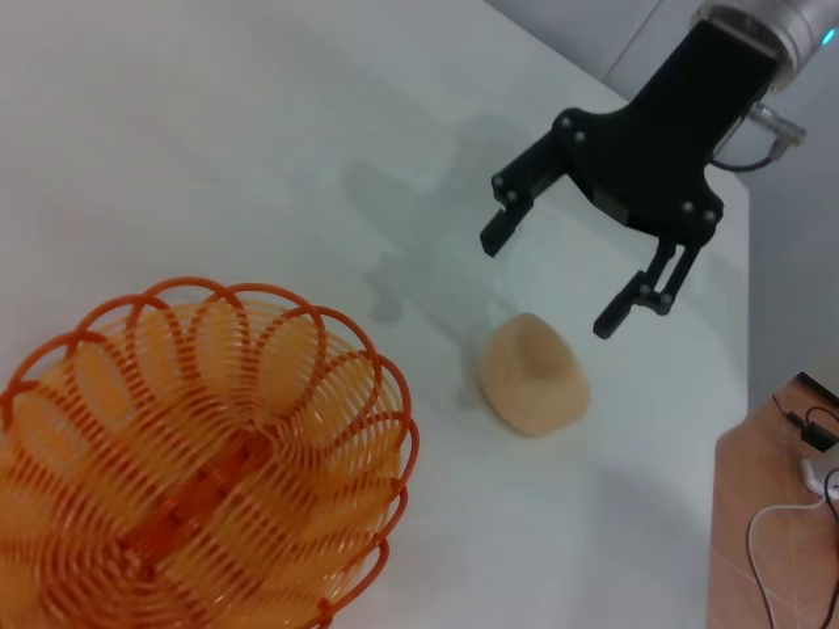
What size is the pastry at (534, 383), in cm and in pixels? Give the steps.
Real span ≈ 6.4 cm
Edges: (495, 329), (565, 426)
Apparent span = √((565 - 495)² + (426 - 329)²) = 120 px
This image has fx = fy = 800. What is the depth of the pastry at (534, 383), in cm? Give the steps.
Distance from the camera = focal length · real span / apparent span = 800 · 6.4 / 120 = 42.7 cm
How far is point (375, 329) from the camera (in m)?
0.420
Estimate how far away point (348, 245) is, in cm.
45.4
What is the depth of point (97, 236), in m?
0.372
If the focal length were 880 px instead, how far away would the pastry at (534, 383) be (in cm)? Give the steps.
Distance from the camera = focal length · real span / apparent span = 880 · 6.4 / 120 = 46.9 cm
